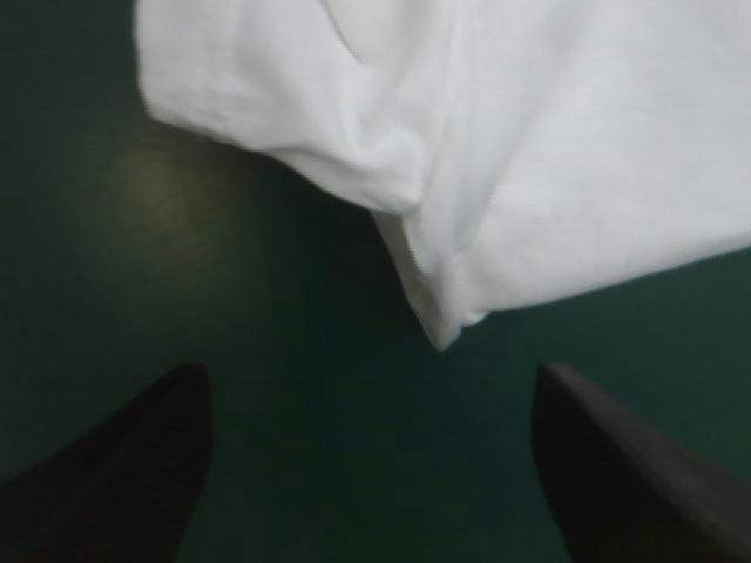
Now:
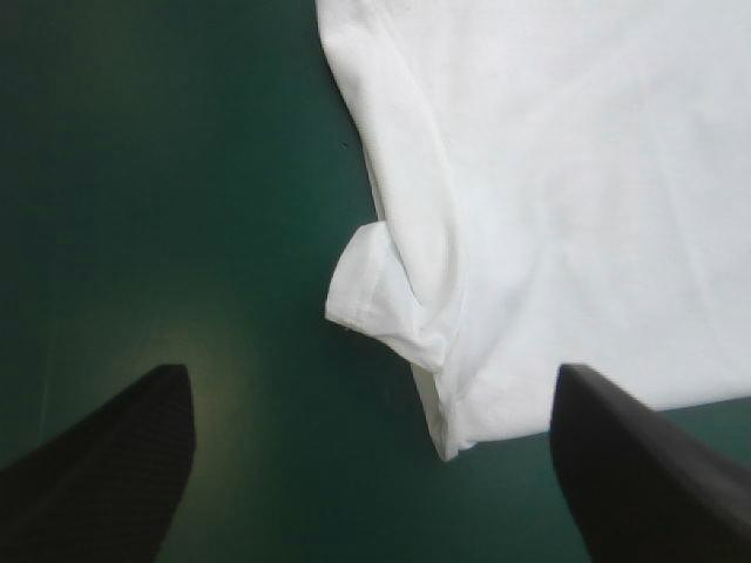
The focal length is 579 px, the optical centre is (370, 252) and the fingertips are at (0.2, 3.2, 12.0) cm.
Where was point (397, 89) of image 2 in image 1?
out of view
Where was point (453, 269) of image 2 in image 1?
out of view
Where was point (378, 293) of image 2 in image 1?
[245, 44]
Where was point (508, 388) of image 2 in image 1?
[551, 214]
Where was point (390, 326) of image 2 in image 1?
[288, 126]
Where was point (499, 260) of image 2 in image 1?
out of view
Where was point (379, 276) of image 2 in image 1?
[241, 1]
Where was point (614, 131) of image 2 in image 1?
out of view
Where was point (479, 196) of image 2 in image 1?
out of view
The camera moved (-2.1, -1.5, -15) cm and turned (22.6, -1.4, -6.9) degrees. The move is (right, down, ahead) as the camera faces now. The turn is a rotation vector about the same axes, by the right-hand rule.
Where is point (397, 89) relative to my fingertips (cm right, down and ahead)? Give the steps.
Match in image 1: out of view, so can't triangulate
Estimated depth ≈ 30.4 cm
Right of the camera = (x - centre x) * depth / focal length = (397 - 370) * 30.4 / 579 = 1.4 cm
Down from the camera = (y - centre y) * depth / focal length = (89 - 252) * 30.4 / 579 = -8.6 cm
From the fingertips = (right, down, depth) - fingertips = (1.4, -8.6, 30.4) - (0.2, 3.2, 12.0) = (1.2, -11.8, 18.4) cm
Is that point where the fingertips would close? no
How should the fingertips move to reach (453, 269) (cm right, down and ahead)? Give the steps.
Match in image 1: out of view, so can't triangulate
Estimated depth ≈ 27.7 cm
Right of the camera = (x - centre x) * depth / focal length = (453 - 370) * 27.7 / 579 = 4.0 cm
Down from the camera = (y - centre y) * depth / focal length = (269 - 252) * 27.7 / 579 = 0.8 cm
From the fingertips = (right, down, depth) - fingertips = (4.0, 0.8, 27.7) - (0.2, 3.2, 12.0) = (3.8, -2.4, 15.7) cm
Is that point where the fingertips would close? no
